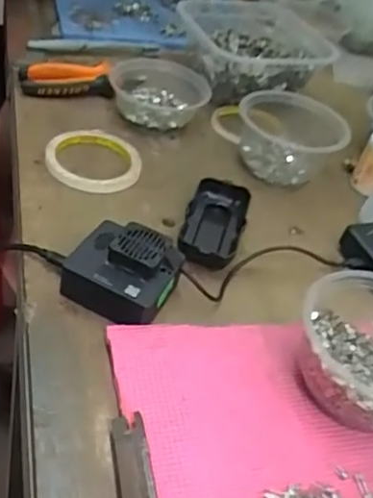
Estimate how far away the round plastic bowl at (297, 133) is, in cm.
65.8
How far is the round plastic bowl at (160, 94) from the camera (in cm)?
70.5
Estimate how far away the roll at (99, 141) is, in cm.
61.9
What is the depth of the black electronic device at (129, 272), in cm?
47.9
